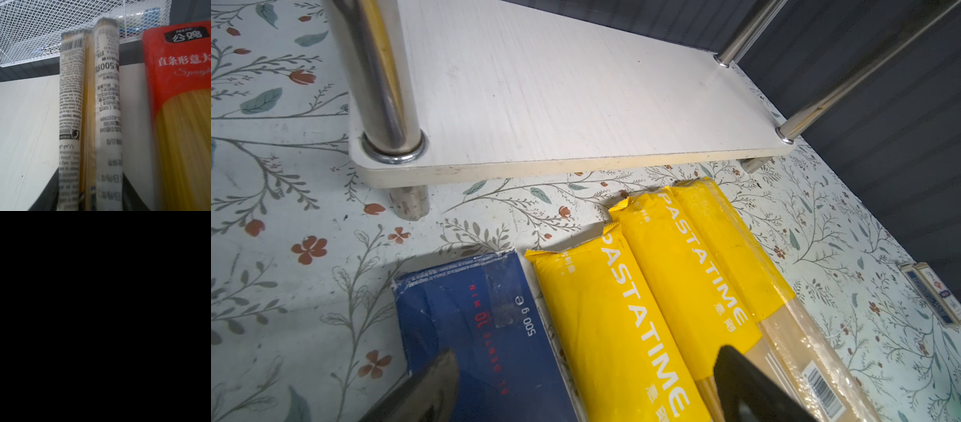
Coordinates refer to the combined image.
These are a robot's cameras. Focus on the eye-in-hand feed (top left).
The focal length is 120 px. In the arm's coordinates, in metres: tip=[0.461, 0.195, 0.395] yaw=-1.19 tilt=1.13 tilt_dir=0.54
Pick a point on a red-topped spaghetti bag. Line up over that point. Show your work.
Red-topped spaghetti bag: pixel (200, 109)
Going straight down, the gripper lands at: (88, 170)
Error right in the image ~ 0.092 m
Error up in the image ~ 0.033 m
Image right, in the arm's axes = (cos(yaw), sin(yaw)) = (cos(-1.19), sin(-1.19)) = (0.372, -0.928)
Image up, in the arm's axes = (-sin(yaw), cos(yaw)) = (0.928, 0.372)
Move = error right * image right + error up * image up = 0.092 * (0.372, -0.928) + 0.033 * (0.928, 0.372) = (0.065, -0.073) m
Target = tip + move = (0.461, 0.195) + (0.065, -0.073) = (0.526, 0.122) m
Length of the move = sqrt(0.065**2 + (-0.073)**2) = 0.098 m
Already lined up (within 0.02 m)? 0.098 >= 0.02, so no
